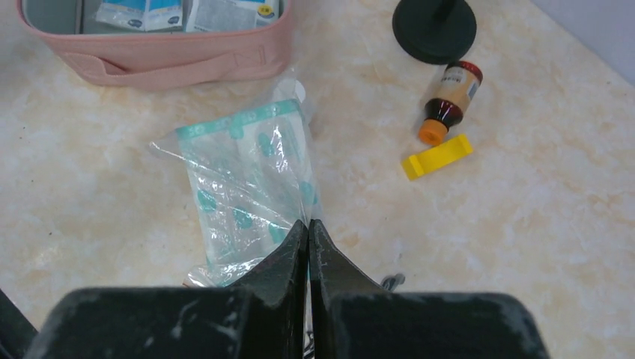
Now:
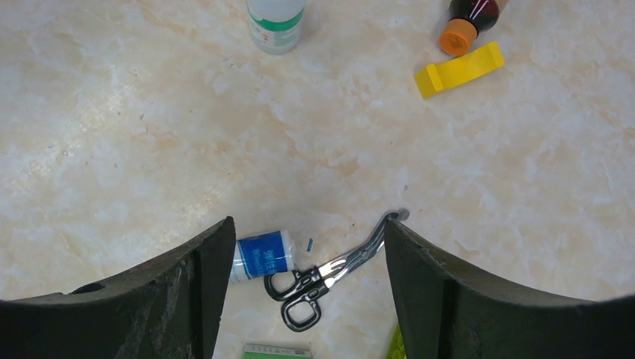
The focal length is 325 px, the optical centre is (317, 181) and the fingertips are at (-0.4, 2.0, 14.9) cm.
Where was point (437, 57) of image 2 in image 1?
[419, 146]
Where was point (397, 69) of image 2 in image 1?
[386, 158]
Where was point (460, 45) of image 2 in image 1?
[435, 139]
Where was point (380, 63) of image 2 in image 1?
[372, 154]
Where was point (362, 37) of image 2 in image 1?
[357, 135]
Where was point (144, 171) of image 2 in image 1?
[186, 250]
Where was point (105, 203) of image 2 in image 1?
[156, 276]
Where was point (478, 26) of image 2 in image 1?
[447, 124]
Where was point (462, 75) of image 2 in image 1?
[440, 161]
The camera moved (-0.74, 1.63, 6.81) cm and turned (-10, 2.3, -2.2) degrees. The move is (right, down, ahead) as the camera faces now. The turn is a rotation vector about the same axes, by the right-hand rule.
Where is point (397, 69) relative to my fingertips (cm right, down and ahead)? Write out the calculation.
In image 1: (386, 158)
Lens distortion: small
Corrected for the turn = (386, 158) rotated by (10, -2.3, 2.2) degrees = (376, 103)
Disparity in y = 103 − 69 = 34 px
Pixels from centre = 103 − 181 = -78 px
Depth = (focal length × move down − pixels from centre × move ahead) / disparity = (325 × 1.63 − (-78) × 6.81) / 34 = (529.75 − (-531.18)) / 34 = 1060.93 / 34 = 31.2 cm
Right of the camera = (x − centre x) × depth / focal length = (397 − 317) × 31.2 / 325 = 7.7 cm
Down from the camera = (y − centre y) × depth / focal length = (69 − 181) × 31.2 / 325 = -10.8 cm
From the fingertips = (right, down, depth) − fingertips = (7.7, -10.8, 31.2) − (-0.4, 2.0, 14.9) = (8.1, -12.8, 16.3) cm
Would closing now pinch that exact spot? no
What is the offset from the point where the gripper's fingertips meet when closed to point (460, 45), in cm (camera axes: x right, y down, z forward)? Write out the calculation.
In image 1: (435, 139)
Lens distortion: small
Corrected for the turn = (435, 139) rotated by (10, -2.3, 2.2) degrees = (427, 85)
Disparity in y = 85 − 45 = 40 px
Pixels from centre = 85 − 181 = -96 px
Depth = (focal length × move down − pixels from centre × move ahead) / disparity = (325 × 1.63 − (-96) × 6.81) / 40 = (529.75 − (-653.76)) / 40 = 1183.51 / 40 = 29.6 cm
Right of the camera ≈ 13.1 cm
Down from the camera ≈ -12.5 cm
From the fingertips = (right, down, depth) − fingertips = (13.1, -12.5, 29.6) − (-0.4, 2.0, 14.9) = (13.5, -14.5, 14.7) cm
Would closing now pinch that exact spot? no
